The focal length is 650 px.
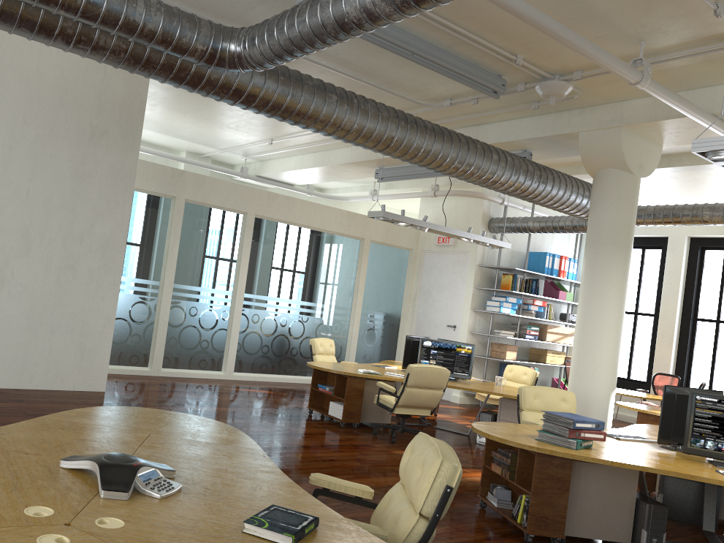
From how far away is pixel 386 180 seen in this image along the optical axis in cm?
1174

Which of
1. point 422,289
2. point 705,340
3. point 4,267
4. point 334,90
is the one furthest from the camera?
point 705,340

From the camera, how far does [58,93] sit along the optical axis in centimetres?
764

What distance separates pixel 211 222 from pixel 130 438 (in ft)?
26.9

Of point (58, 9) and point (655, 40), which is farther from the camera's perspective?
point (655, 40)

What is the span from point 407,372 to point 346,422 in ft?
4.90

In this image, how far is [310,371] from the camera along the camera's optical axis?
12.8m

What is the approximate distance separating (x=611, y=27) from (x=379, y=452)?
485 centimetres

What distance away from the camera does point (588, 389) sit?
8.54 meters

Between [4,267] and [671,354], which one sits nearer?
[4,267]

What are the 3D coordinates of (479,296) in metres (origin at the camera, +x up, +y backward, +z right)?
(-0.50, -13.69, 2.30)

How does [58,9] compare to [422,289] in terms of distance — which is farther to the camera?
[422,289]

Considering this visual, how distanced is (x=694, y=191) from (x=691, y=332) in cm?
328

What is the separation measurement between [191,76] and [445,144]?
3272 millimetres

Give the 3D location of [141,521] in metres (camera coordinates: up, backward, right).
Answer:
(-0.87, -2.15, -0.76)

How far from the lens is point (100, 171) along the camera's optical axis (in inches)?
318

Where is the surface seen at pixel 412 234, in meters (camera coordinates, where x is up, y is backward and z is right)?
(0.81, -14.53, 1.05)

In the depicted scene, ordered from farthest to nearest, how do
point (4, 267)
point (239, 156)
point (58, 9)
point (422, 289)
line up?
point (422, 289)
point (239, 156)
point (4, 267)
point (58, 9)

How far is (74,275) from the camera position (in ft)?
25.9

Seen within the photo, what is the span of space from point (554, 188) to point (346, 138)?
3.52 metres

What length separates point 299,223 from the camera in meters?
12.4

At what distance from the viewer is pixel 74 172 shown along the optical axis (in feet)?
25.7

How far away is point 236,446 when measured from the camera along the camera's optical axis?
11.4ft
